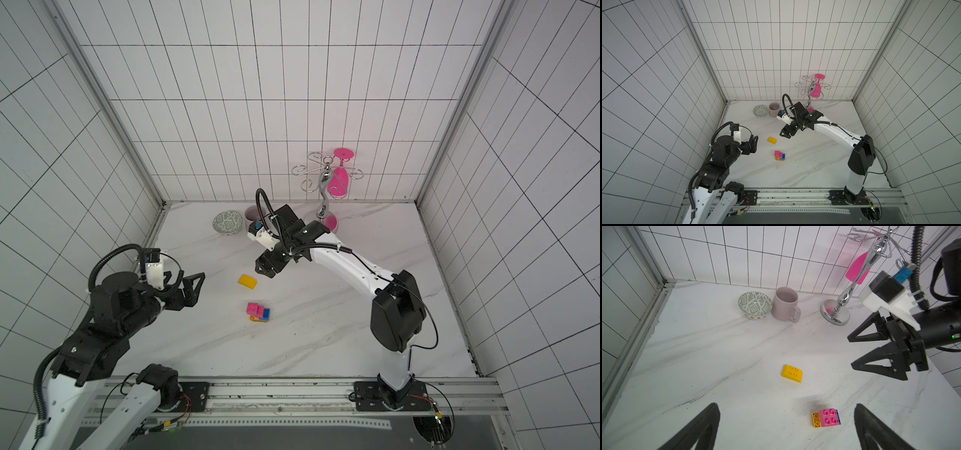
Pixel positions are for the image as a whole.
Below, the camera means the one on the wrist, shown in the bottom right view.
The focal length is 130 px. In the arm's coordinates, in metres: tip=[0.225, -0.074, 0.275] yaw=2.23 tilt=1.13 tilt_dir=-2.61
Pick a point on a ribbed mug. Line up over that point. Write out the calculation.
Ribbed mug: pixel (785, 303)
Going straight down, the gripper lands at: (759, 430)
Error right in the image ≈ 0.040 m
Error up in the image ≈ 0.341 m
Image right, in the arm's axes = (cos(yaw), sin(yaw)) = (cos(2.23), sin(2.23)) = (-0.612, 0.790)
Image up, in the arm's axes = (-sin(yaw), cos(yaw)) = (-0.790, -0.612)
Move = error right · image right + error up · image up = 0.040 · (-0.612, 0.790) + 0.341 · (-0.790, -0.612) = (-0.294, -0.177) m
Goal = tip + move = (0.225, -0.074) + (-0.294, -0.177) = (-0.069, -0.251) m
Distance to move = √((-0.294)² + (-0.177)²) = 0.343 m
Lined up to begin with (within 0.02 m)? 0.343 ≥ 0.02, so no
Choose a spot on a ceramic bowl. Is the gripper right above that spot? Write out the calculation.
Ceramic bowl: pixel (755, 305)
Going straight down, the gripper lands at: (759, 430)
Error right in the image ≈ -0.065 m
Error up in the image ≈ 0.374 m
Image right, in the arm's axes = (cos(yaw), sin(yaw)) = (cos(2.23), sin(2.23)) = (-0.612, 0.790)
Image up, in the arm's axes = (-sin(yaw), cos(yaw)) = (-0.790, -0.612)
Move = error right · image right + error up · image up = -0.065 · (-0.612, 0.790) + 0.374 · (-0.790, -0.612) = (-0.256, -0.280) m
Goal = tip + move = (0.225, -0.074) + (-0.256, -0.280) = (-0.031, -0.354) m
Distance to move = √((-0.256)² + (-0.280)²) = 0.379 m
Lined up (within 0.02 m)? 0.379 ≥ 0.02, so no
